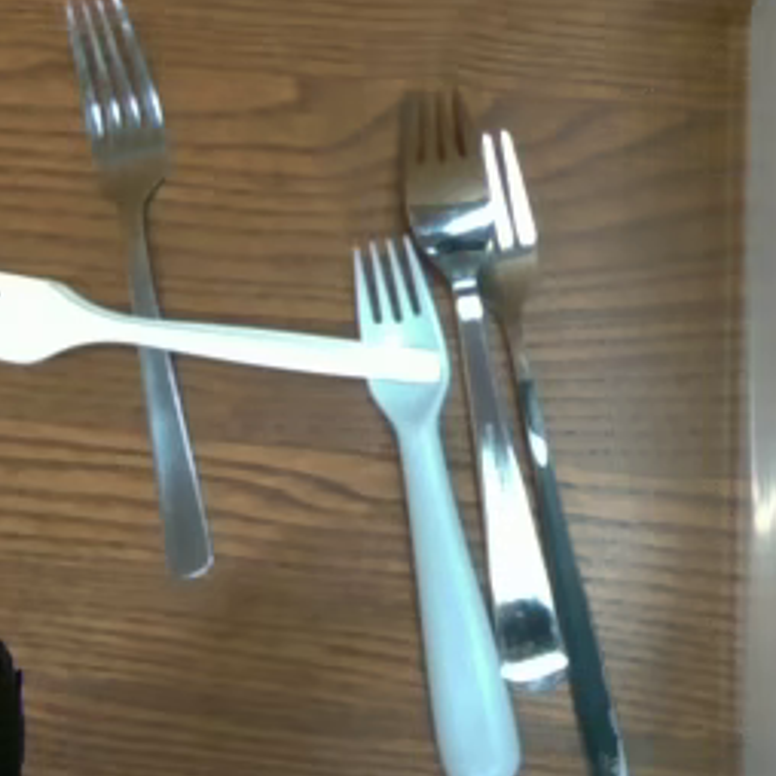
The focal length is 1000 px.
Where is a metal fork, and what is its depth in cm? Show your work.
Location: (450, 203)
Opposite edges: (431, 95), (529, 689)
Span in pixels = sqrt((529 - 431)^2 + (689 - 95)^2) = 602 px
Physical span: about 18.7 cm
Depth = focal length * physical span / span in pixels = 1000 * 18.7 / 602 = 31.1 cm
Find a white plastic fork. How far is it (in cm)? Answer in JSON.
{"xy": [13, 319], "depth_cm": 30.5}
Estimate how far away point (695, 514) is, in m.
0.295
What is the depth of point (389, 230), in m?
0.316
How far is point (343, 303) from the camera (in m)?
0.311
